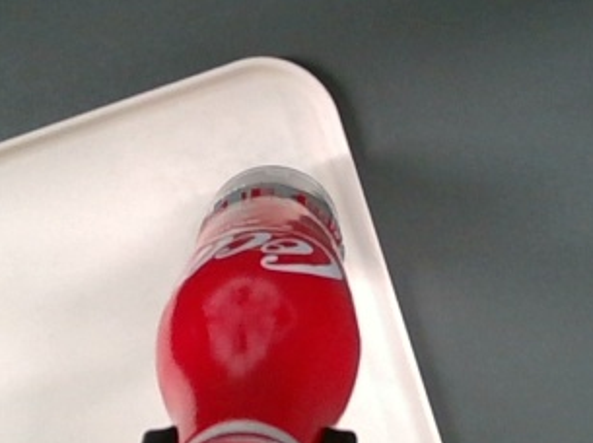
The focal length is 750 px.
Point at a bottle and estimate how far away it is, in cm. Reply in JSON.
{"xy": [259, 333], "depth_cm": 16.0}
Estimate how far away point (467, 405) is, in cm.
34.7
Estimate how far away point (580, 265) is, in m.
0.333
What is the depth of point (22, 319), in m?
0.350
